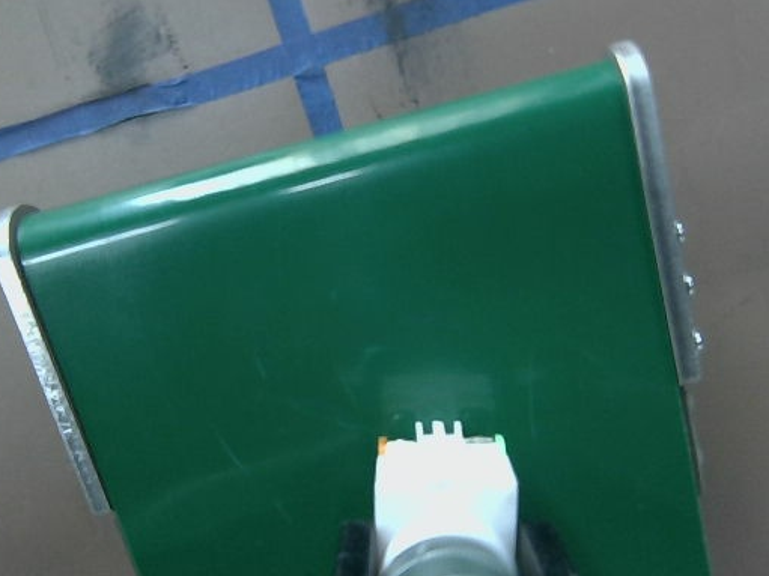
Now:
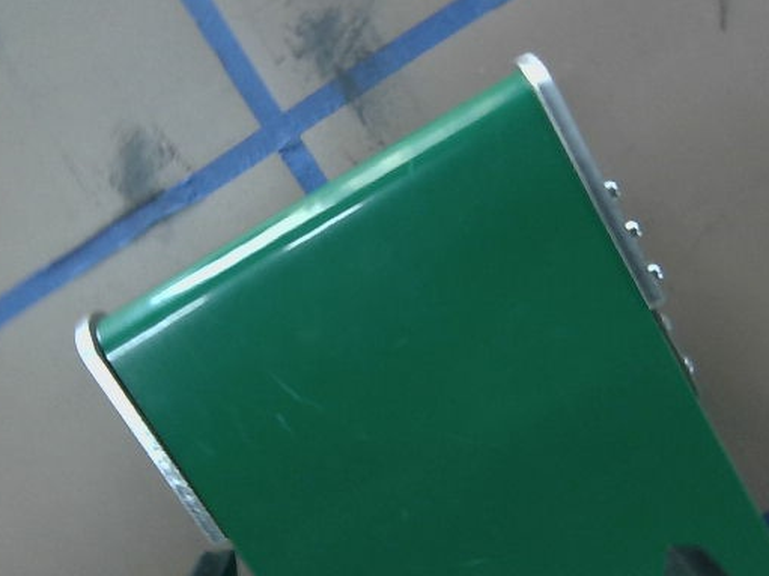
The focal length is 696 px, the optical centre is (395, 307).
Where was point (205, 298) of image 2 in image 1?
[156, 226]
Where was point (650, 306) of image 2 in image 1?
[682, 381]
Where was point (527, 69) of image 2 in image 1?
[623, 61]
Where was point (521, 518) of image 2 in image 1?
out of view
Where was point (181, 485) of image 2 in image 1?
[73, 435]
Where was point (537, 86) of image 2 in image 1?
[630, 84]
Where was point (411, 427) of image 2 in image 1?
[362, 443]
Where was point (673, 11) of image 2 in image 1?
out of view
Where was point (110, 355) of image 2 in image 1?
[26, 263]
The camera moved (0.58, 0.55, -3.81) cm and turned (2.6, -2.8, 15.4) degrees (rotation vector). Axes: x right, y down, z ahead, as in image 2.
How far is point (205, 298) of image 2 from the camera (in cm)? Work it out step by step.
In image 1: (156, 226)
Lens distortion: small
Corrected for the turn = (156, 226) rotated by (-2.6, 2.8, -15.4) degrees = (185, 319)
Parallax in y = 319 − 298 = 21 px
Pixels from centre = 319 − 307 = 12 px
Depth = (focal length × move down − pixels from centre × move ahead) ÷ parallax = (696 × 0.55 − 12 × (-3.81)) ÷ 21 = (382.8 − (-45.72)) ÷ 21 = 428.52 ÷ 21 = 20.4 cm
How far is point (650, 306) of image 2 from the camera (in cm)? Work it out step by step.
In image 1: (682, 381)
Lens distortion: small
Corrected for the turn = (682, 381) rotated by (-2.6, 2.8, -15.4) degrees = (737, 329)
Parallax in x = 737 − 650 = 87 px
Pixels from centre = 737 − 395 = 342 px
Depth = (focal length × move right − pixels from centre × move ahead) ÷ parallax = (696 × 0.58 − 342 × (-3.81)) ÷ 87 = (403.68 − (-1303.02)) ÷ 87 = 1706.7 ÷ 87 = 19.6 cm
